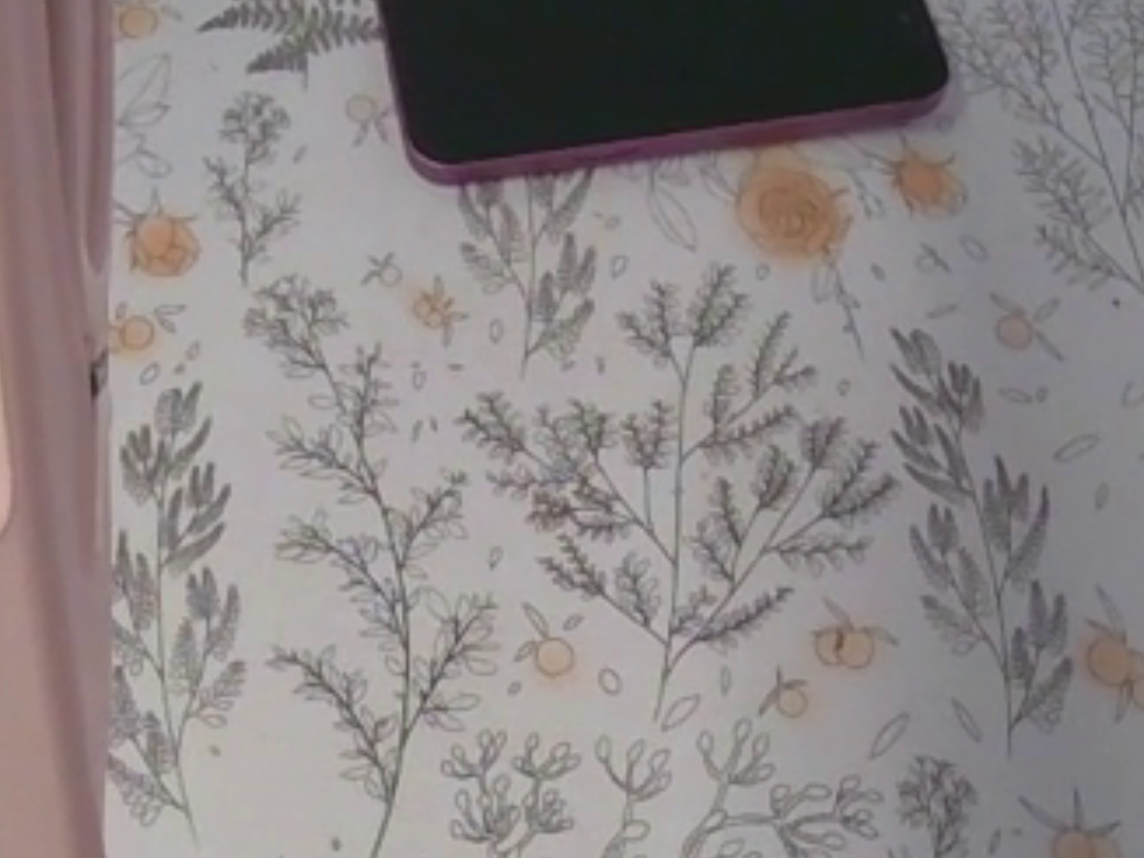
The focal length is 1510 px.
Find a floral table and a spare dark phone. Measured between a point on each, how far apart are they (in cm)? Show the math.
Floral table: pixel (813, 632), depth ≈ 35.0 cm
Spare dark phone: pixel (666, 36), depth ≈ 40.2 cm
Difference in the image plane ≈ 16.0 cm
Depth difference = 40.2 - 35.0 = 5.2 cm
Total distance = √(difference in the image plane² + depth difference²) = √(16.0² + 5.2²) = 16.8 cm
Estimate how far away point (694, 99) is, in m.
0.394
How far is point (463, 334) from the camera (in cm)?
37.4
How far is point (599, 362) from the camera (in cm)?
37.3
